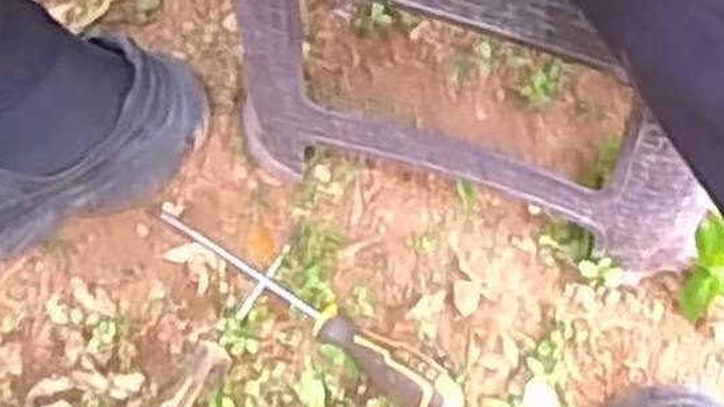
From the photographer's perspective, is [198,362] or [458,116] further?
[458,116]

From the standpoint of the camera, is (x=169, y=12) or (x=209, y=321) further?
(x=169, y=12)

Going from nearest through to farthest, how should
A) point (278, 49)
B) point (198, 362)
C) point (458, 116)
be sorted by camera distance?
1. point (278, 49)
2. point (198, 362)
3. point (458, 116)

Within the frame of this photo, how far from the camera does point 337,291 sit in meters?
0.710

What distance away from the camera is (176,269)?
727mm

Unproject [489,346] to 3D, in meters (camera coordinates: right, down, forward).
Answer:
(0.085, 0.095, 0.699)

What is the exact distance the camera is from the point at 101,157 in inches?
27.49

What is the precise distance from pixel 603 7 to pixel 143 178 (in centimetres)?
42.7

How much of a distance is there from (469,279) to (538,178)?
100 mm

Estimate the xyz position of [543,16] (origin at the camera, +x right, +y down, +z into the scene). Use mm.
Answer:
(85, -88, 492)

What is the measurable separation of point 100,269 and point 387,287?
0.200m

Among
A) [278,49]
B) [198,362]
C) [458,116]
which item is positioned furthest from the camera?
[458,116]

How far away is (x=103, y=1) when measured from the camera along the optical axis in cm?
80.5

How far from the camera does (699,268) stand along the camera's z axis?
0.699m

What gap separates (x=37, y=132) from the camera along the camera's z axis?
650 millimetres

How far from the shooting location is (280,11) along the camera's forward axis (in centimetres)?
57.5

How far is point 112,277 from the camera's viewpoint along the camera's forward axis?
73.0 cm

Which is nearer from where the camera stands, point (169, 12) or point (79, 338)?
point (79, 338)

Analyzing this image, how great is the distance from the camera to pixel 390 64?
2.574 feet

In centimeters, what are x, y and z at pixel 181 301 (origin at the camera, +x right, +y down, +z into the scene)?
(-12.3, 6.7, 72.0)

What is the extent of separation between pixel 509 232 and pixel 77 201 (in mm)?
299

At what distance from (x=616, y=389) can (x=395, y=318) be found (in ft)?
0.499

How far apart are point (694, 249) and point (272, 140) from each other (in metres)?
0.297
